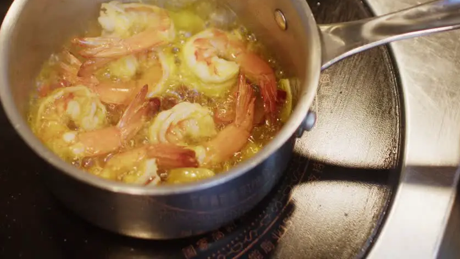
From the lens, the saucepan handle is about 36.7 centimetres away.
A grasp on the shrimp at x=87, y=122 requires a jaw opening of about 3.6 centimetres.
